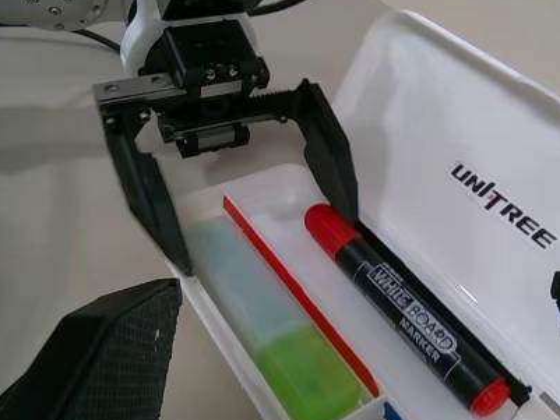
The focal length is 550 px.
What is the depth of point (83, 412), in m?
0.063
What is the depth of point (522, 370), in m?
0.231
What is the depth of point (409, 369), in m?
0.228
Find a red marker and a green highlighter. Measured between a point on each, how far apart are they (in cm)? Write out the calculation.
Red marker: at (464, 370), depth ~ 21.0 cm
Green highlighter: at (314, 384), depth ~ 21.0 cm
Offset in the image plane ~ 5.7 cm
Depth offset = 21.0 - 21.0 = 0.0 cm
Straight-line distance = sqrt(offset in the image plane**2 + depth offset**2) = sqrt(5.7**2 + 0.0**2) = 5.7 cm
